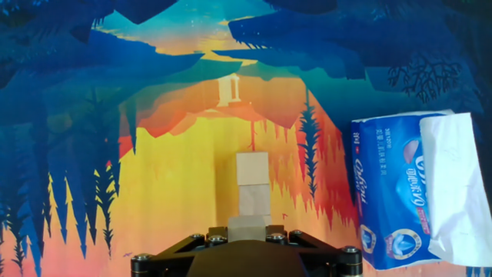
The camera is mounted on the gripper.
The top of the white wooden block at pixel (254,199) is 2.8 cm above the table.
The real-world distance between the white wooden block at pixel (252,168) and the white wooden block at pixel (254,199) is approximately 2.9 cm.
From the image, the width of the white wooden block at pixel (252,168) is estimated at 2.9 cm.
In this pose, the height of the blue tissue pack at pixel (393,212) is 5.3 cm.
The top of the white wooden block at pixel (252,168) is 2.9 cm above the table.
